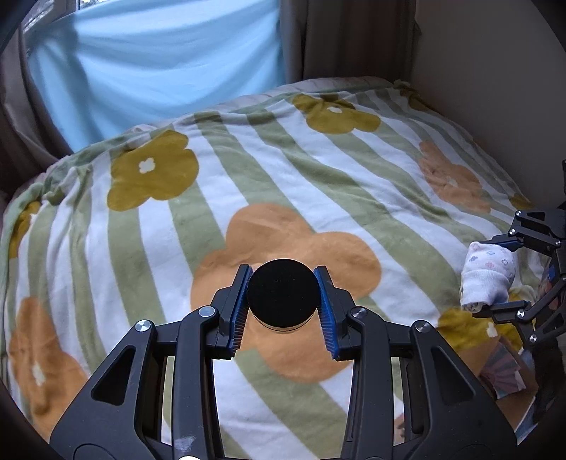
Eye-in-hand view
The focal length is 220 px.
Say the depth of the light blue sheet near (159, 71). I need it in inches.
Approx. 24.4 inches.

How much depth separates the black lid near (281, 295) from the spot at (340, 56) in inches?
Approx. 26.4 inches.

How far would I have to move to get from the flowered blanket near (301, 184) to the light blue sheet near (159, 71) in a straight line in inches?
Approx. 30.0 inches.

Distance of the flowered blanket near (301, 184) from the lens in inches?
Approx. 16.8 inches.

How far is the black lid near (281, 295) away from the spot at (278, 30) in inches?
Approx. 41.4 inches.

